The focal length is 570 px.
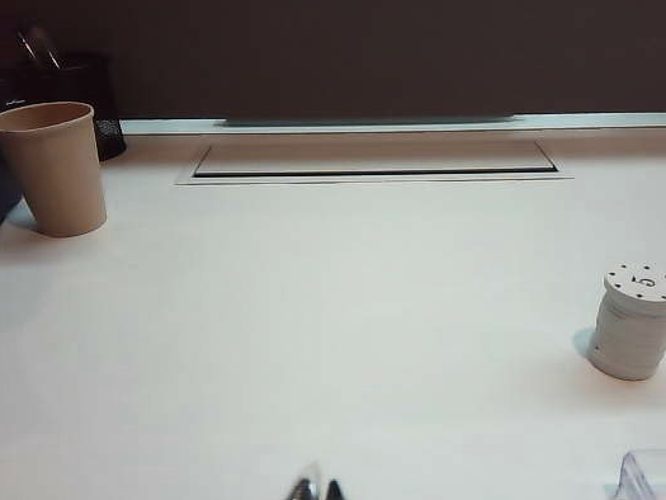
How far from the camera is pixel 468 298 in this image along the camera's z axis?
0.385 m

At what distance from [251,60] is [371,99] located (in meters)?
0.139

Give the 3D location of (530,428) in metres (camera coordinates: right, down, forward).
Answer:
(0.100, 0.090, 0.282)

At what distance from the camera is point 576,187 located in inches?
21.34

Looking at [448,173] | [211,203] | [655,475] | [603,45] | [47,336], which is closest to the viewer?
[655,475]

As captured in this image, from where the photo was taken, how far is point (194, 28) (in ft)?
2.102

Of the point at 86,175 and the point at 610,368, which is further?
the point at 86,175

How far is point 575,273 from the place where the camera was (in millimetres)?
408

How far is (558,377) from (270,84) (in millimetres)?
480

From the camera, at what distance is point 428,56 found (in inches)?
25.44

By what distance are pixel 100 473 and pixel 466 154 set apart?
1.601 feet

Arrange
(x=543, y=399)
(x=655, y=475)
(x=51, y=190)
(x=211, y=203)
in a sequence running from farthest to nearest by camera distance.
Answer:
(x=211, y=203) → (x=51, y=190) → (x=543, y=399) → (x=655, y=475)

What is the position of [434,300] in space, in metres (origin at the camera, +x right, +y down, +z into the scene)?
(0.069, 0.034, 0.385)

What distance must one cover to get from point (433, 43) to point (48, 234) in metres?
0.430

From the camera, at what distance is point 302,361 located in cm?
33.5

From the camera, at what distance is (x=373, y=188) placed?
558mm

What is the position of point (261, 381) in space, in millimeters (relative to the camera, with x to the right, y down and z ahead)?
(-39, 73, 321)

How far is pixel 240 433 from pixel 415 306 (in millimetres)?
146

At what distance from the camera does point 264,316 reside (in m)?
0.375

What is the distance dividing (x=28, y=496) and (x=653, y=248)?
1.435 ft

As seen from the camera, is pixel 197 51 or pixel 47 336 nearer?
pixel 47 336

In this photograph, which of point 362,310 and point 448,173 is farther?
point 448,173

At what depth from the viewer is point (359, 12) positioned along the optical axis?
2.054 ft
